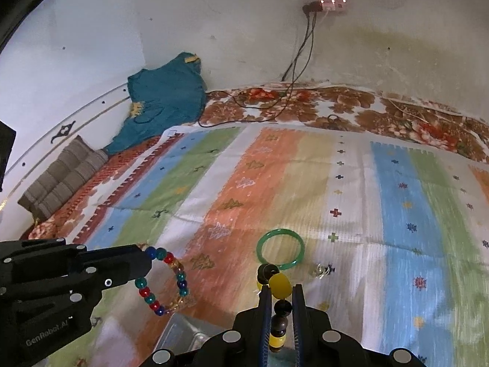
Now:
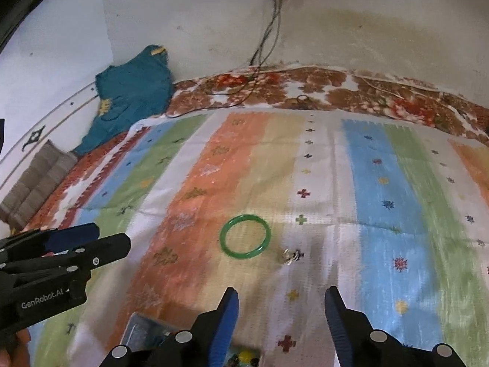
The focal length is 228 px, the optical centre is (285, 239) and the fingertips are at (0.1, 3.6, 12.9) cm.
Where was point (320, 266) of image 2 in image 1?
[348, 281]
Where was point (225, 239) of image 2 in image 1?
[261, 250]
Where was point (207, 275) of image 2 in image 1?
[243, 283]
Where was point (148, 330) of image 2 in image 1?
[186, 329]
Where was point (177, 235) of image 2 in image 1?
[214, 243]
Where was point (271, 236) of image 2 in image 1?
[305, 251]
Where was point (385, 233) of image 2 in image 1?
[408, 254]
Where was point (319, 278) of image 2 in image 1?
[348, 292]
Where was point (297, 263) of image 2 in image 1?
[328, 277]
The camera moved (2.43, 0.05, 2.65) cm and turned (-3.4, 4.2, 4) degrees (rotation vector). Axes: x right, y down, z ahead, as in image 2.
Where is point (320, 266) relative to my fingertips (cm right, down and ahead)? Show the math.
Same point in image 1: (348, 281)
Lens distortion: too large to triangulate
Depth by eye ≈ 28.3 cm
Right of the camera = (x − centre x) × depth / focal length = (320 − 285) × 28.3 / 228 = 4.3 cm
Down from the camera = (y − centre y) × depth / focal length = (266 − 239) × 28.3 / 228 = 3.4 cm
Offset = (right, down, depth) − fingertips = (4.3, 3.4, 28.3) − (0.1, 3.6, 12.9) = (4.2, -0.2, 15.4) cm
Is that point where the fingertips would close? no
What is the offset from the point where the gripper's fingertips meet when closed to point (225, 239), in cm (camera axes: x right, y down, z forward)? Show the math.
Same point in image 1: (261, 250)
Lens distortion: too large to triangulate
Depth by eye ≈ 31.7 cm
Right of the camera ≈ -8.5 cm
Down from the camera ≈ 0.0 cm
Offset = (right, down, depth) − fingertips = (-8.5, 0.0, 31.7) − (0.1, 3.6, 12.9) = (-8.6, -3.6, 18.8) cm
Is that point where the fingertips would close? no
